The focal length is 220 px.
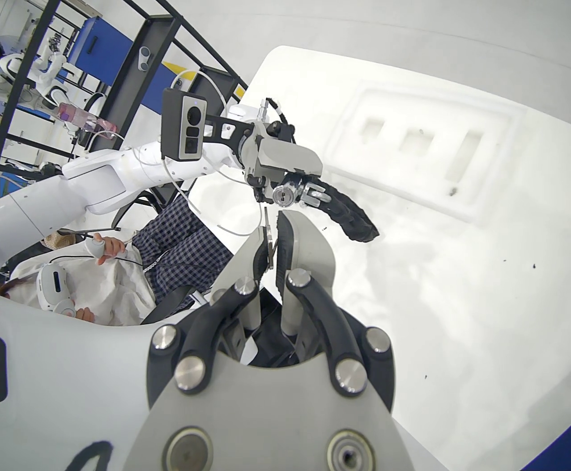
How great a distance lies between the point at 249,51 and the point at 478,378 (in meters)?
2.11

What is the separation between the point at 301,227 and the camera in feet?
0.35

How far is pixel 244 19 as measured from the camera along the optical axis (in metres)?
1.57

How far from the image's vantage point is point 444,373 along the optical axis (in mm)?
371

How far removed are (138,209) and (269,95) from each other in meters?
1.97

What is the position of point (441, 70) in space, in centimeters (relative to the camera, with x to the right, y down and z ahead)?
(74.3, -77.9, 92.1)

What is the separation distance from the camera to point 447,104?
38.4 cm

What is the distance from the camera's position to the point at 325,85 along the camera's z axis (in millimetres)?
522

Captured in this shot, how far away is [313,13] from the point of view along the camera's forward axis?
1.27 meters

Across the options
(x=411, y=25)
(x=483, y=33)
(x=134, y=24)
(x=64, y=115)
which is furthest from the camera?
(x=134, y=24)

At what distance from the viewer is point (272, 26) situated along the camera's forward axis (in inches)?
56.13

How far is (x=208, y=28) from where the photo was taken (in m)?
1.78

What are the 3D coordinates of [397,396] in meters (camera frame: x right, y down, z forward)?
(0.211, 0.304, 0.400)

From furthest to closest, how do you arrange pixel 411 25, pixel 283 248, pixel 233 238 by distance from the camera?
pixel 411 25 > pixel 233 238 > pixel 283 248

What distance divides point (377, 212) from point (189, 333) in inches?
17.83

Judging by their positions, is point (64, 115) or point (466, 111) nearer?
point (466, 111)

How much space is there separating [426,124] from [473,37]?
3.414 ft

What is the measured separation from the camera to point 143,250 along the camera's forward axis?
834 millimetres

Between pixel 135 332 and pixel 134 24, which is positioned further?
pixel 134 24

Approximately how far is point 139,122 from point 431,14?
2654mm

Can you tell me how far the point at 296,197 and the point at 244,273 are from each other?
0.10m

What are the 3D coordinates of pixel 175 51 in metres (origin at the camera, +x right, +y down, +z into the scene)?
(-1.145, -1.914, 1.980)

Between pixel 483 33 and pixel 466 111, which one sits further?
pixel 483 33
